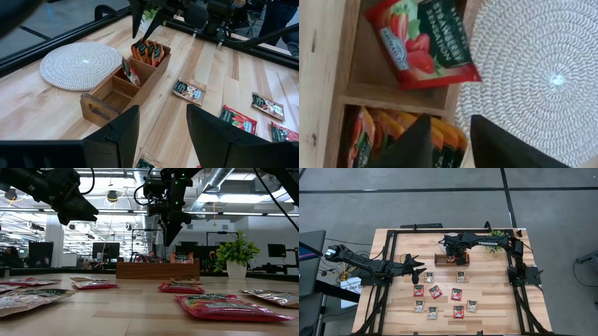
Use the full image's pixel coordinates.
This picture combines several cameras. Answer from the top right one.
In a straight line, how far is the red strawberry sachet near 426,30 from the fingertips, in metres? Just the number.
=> 0.066
